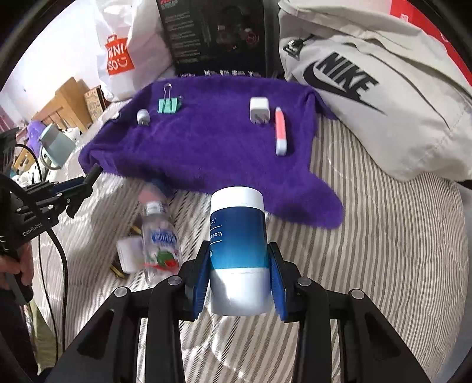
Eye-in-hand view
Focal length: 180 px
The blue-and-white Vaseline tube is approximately 32 mm in width.
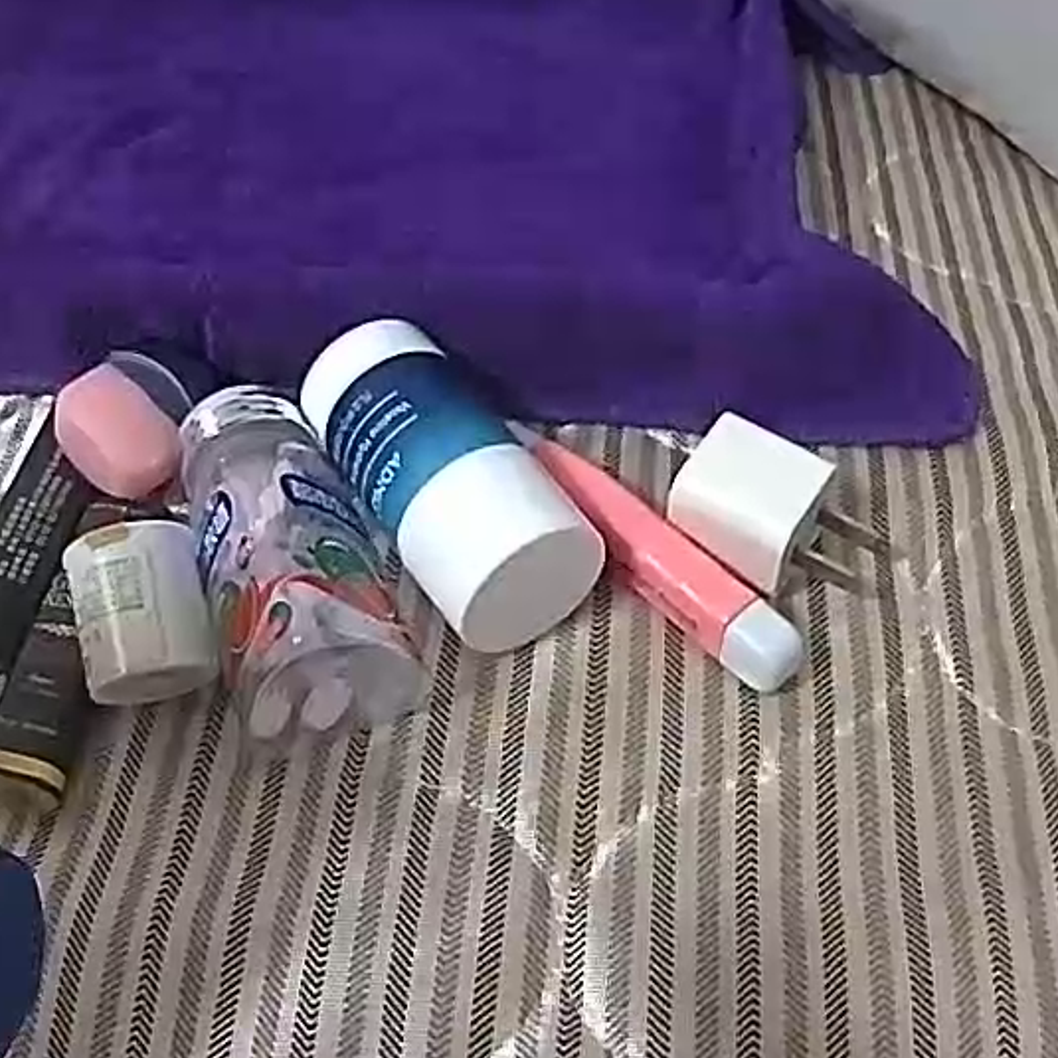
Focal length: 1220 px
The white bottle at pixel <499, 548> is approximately 33 mm in width.
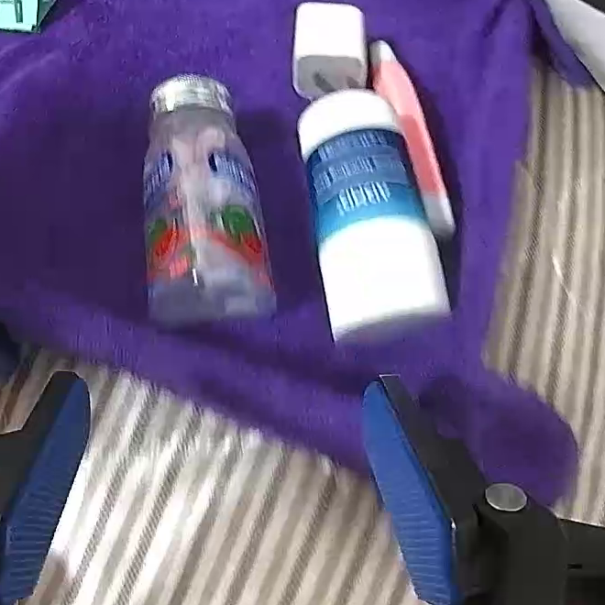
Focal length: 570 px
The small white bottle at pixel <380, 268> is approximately 33 mm in width.
